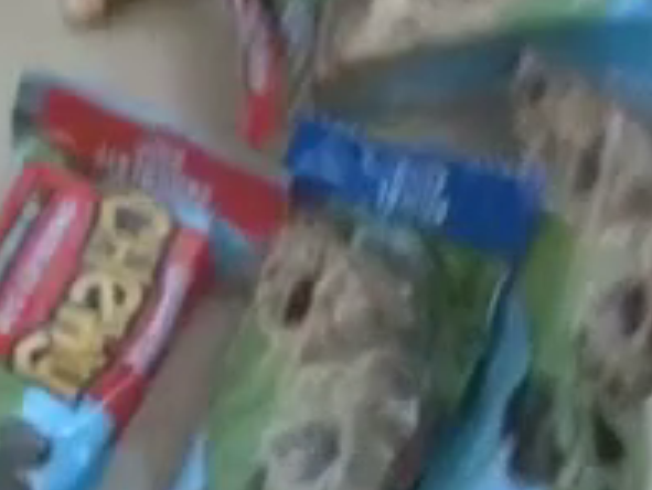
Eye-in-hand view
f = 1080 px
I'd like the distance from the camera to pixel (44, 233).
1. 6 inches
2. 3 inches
1.
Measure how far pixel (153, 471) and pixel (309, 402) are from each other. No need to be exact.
1 inch.
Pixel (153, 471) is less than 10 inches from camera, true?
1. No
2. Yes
2.
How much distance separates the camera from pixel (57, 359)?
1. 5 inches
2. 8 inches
1.
